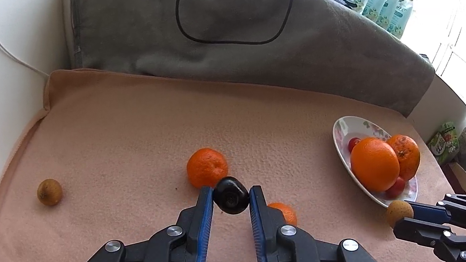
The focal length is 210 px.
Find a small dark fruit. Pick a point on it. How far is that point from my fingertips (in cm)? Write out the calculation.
Where the fingertips would meet: pixel (231, 192), depth ≈ 13.1 cm
Small dark fruit: pixel (230, 195), depth ≈ 11.7 cm
Ahead = object depth - fingertip depth = 11.7 - 13.1 = -1.4 cm
Right of the fingertips ≈ 0.0 cm
Down from the fingertips ≈ -0.2 cm
Straight-line distance = √(ahead² + right² + down²) = √((-1.4)² + 0.0² + (-0.2)²) = 1.4 cm
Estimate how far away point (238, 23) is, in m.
0.259
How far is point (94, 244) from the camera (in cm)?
13.2
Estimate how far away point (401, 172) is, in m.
0.220
